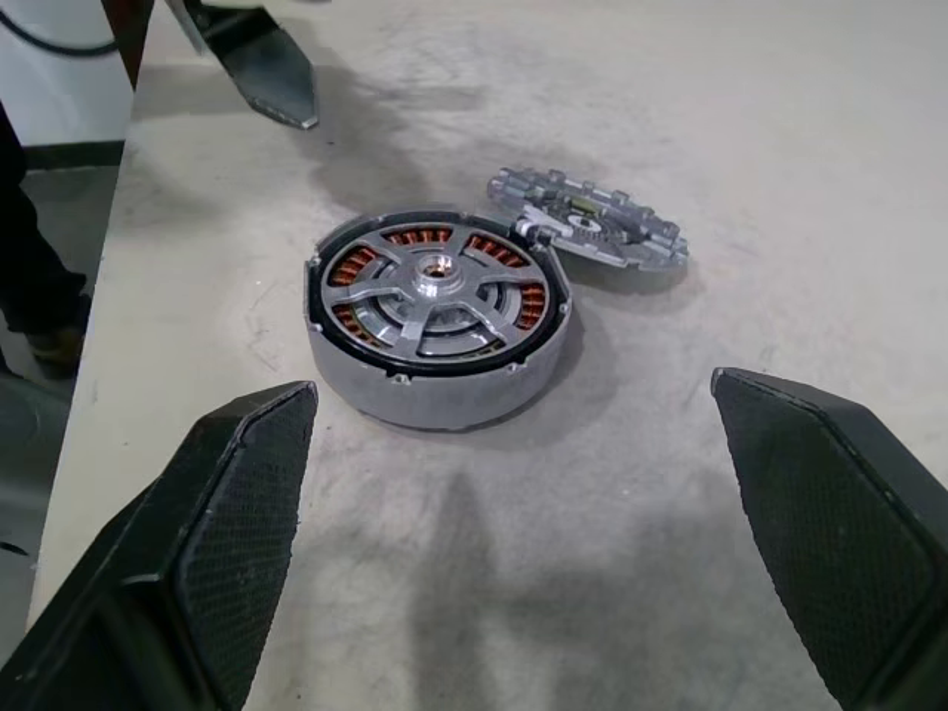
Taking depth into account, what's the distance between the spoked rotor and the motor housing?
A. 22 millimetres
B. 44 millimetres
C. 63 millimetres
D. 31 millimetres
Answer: B.
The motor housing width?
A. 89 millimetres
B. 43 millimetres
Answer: A.
